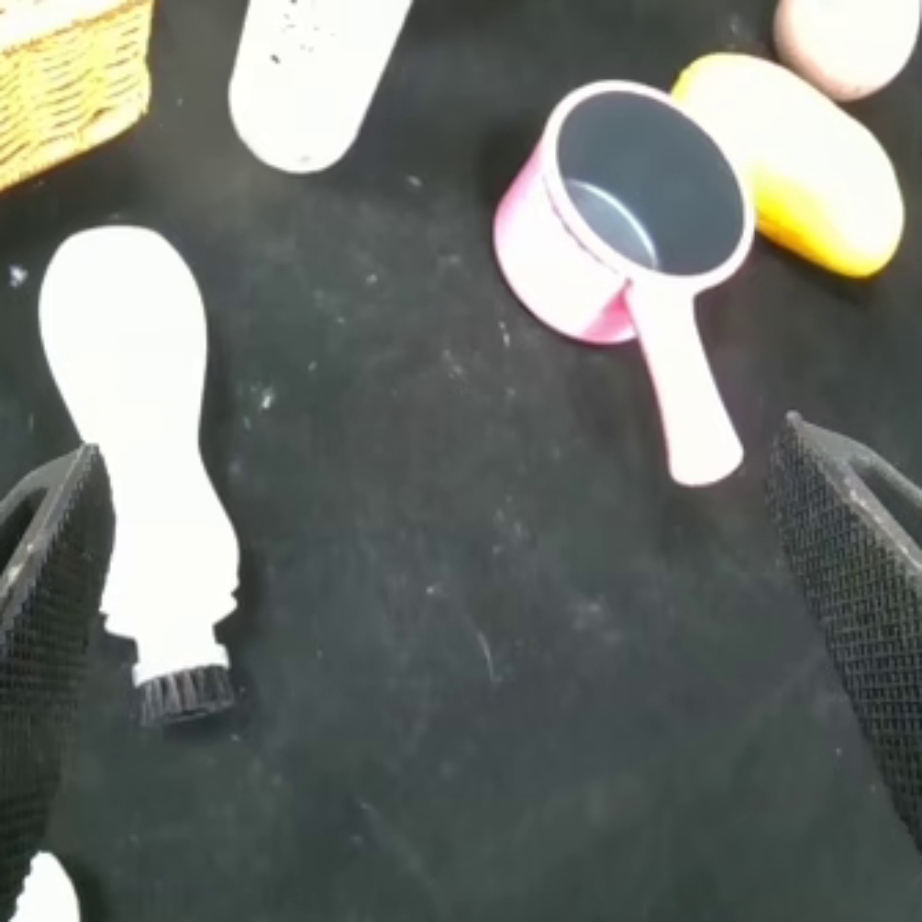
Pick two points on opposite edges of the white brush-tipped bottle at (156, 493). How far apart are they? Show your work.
Real span ≈ 14.6 cm
Endpoints: (104, 230), (201, 713)
Span in pixels = √((201 − 104)² + (713 − 230)²) = 493 px
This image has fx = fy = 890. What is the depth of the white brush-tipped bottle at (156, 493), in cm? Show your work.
Depth = focal length × real span ÷ span in pixels = 890 × 14.6 ÷ 493 = 26.4 cm
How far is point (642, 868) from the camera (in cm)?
28.8
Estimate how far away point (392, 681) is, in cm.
28.4
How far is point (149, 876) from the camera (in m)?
0.25
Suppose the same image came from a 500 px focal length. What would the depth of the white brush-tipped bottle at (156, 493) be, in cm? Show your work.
Depth = focal length × real span ÷ span in pixels = 500 × 14.6 ÷ 493 = 14.8 cm
